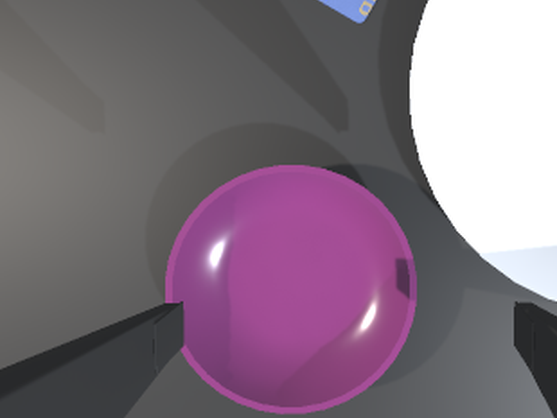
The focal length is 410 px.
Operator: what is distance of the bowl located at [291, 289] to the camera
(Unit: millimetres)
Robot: approximately 204 mm
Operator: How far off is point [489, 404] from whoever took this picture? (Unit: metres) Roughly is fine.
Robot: approximately 0.19 m
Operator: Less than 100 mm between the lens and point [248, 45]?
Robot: no
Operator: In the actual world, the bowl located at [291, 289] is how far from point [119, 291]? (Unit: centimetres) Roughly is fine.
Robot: approximately 8 cm
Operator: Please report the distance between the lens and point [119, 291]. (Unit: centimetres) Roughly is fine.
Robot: approximately 23 cm
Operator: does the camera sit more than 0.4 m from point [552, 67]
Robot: no
